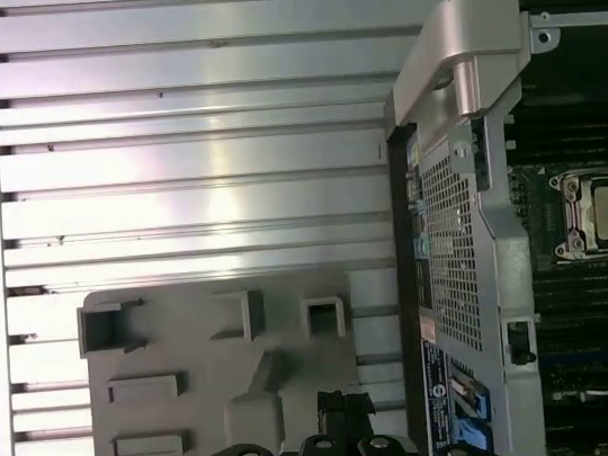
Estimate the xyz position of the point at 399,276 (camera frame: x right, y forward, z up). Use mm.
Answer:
(76, 355, -39)

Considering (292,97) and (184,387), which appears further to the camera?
(292,97)

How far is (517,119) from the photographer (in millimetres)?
360

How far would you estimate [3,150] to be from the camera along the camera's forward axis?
384 millimetres

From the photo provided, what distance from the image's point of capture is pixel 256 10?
0.387m

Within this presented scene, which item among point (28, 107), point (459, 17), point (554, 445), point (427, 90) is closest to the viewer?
point (459, 17)

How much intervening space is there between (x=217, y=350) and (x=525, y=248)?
0.249 metres

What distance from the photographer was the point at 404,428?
1.190ft

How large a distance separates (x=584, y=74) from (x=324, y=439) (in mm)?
307

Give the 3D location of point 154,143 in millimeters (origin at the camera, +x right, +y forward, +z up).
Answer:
(-125, 381, 71)

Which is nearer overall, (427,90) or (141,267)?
(427,90)

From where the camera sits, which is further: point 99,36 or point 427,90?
point 99,36

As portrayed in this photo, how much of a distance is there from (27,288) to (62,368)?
7.4 centimetres

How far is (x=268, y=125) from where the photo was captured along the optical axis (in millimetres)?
381

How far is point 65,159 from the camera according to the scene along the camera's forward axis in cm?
38.0

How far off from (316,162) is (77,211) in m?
0.205

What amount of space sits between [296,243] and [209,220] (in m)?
0.075

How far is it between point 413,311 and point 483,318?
0.429ft

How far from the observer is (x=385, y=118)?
1.184 feet

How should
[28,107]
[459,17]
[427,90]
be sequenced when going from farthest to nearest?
1. [28,107]
2. [427,90]
3. [459,17]

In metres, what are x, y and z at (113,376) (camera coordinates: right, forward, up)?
(-0.154, 0.358, -0.120)

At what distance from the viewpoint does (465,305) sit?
24.9cm

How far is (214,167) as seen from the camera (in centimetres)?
37.9
